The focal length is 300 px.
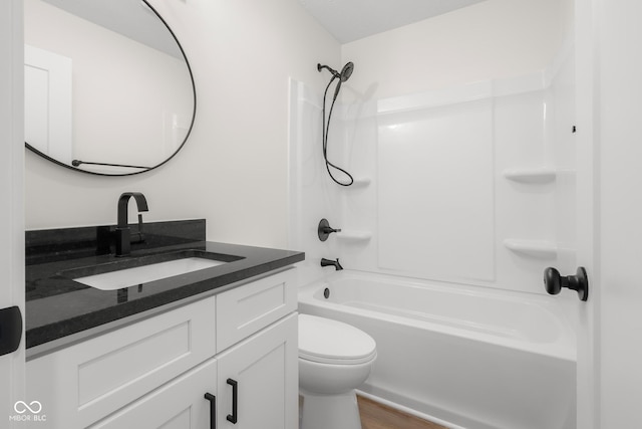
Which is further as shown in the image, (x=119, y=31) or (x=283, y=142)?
(x=283, y=142)

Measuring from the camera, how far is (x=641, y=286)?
0.42 metres

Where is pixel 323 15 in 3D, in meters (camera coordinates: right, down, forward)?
(0.02, -1.43, 2.16)

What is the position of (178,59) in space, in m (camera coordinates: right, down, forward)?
(-0.61, -0.66, 1.28)

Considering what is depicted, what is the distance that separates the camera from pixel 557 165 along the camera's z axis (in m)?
1.75

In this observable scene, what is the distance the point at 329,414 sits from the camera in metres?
1.30

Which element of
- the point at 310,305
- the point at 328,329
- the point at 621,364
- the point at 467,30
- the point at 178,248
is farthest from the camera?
the point at 467,30

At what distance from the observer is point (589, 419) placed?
0.61 m

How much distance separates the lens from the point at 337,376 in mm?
1196

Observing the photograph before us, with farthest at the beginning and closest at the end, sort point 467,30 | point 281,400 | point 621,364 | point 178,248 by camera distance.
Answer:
point 467,30, point 178,248, point 281,400, point 621,364

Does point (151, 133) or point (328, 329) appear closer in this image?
point (151, 133)

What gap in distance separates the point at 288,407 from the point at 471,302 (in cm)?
151

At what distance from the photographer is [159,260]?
3.49ft

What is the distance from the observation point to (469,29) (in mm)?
2076

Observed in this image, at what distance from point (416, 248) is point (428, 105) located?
106 centimetres

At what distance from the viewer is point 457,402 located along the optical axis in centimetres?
140

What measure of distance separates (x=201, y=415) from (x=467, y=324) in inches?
72.3

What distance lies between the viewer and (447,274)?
2150 mm

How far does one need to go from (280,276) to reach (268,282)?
2.5 inches

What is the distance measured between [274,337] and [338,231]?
1443 mm

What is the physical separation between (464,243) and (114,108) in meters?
2.11

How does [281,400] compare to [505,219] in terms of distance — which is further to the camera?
[505,219]

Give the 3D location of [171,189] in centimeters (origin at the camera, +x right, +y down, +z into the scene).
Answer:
(-64, -11, 127)
